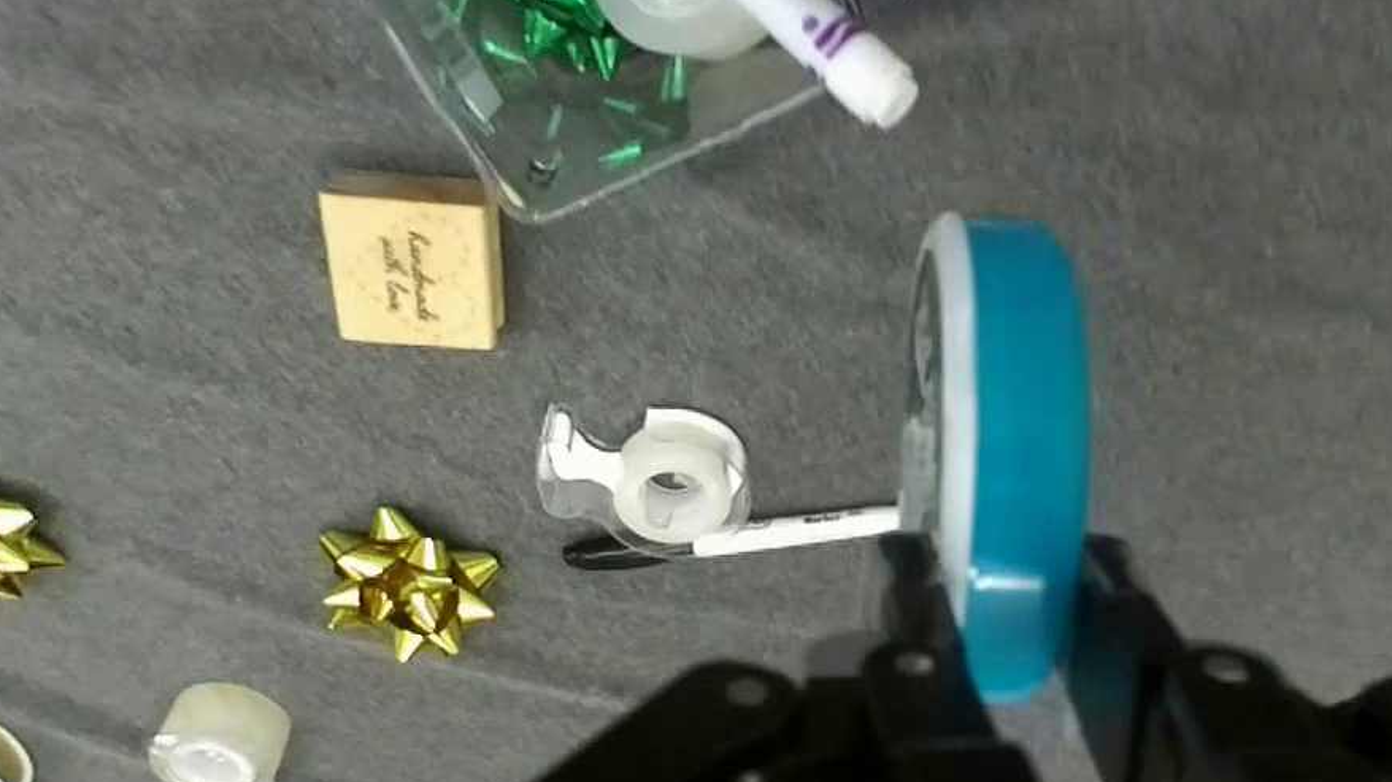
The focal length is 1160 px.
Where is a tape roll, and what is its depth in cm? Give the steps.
Location: (218, 738)
Opposite edges: (161, 725), (279, 764)
Span in the image = √((279 − 161)² + (764 − 725)²) = 124 px
Real span ≈ 5.4 cm
Distance from the camera = focal length × real span ÷ span in the image = 1160 × 5.4 ÷ 124 = 50.5 cm
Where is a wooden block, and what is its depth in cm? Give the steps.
Location: (416, 268)
Opposite edges: (326, 261), (502, 261)
Span in the image = 502 − 326 = 176 px
Real span ≈ 5.4 cm
Distance from the camera = focal length × real span ÷ span in the image = 1160 × 5.4 ÷ 176 = 35.6 cm
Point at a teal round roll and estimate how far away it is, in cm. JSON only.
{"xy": [1034, 392], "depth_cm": 15.7}
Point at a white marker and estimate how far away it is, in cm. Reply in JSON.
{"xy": [802, 532], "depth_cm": 46.4}
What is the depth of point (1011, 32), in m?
0.349
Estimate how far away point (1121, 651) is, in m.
0.143
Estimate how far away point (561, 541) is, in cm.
47.6
